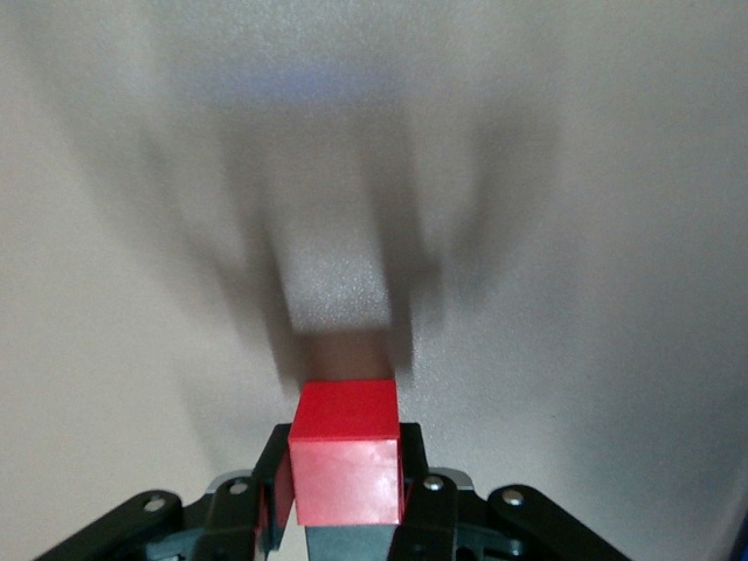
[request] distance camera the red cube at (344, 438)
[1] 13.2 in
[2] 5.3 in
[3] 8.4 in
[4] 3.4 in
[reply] 2
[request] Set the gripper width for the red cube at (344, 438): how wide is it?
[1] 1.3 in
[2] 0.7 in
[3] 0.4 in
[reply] 1
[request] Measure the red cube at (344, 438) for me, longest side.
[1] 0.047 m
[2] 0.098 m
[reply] 1
